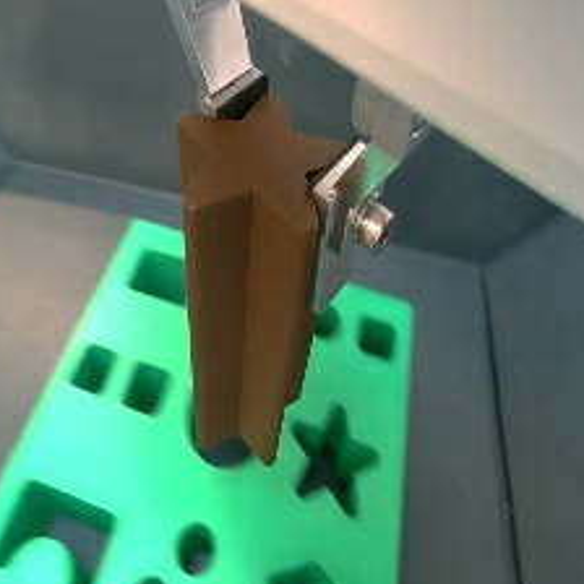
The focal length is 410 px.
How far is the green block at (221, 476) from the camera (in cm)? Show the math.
True size ≈ 22.7 cm
Endpoints: (32, 418), (401, 532)
Apparent size = √((401 - 32)² + (532 - 418)²) = 386 px
Distance from the camera = focal length · true size / apparent size = 410 · 22.7 / 386 = 24.1 cm
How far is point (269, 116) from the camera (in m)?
0.137
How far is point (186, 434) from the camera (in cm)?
25.2
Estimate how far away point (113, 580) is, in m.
0.211
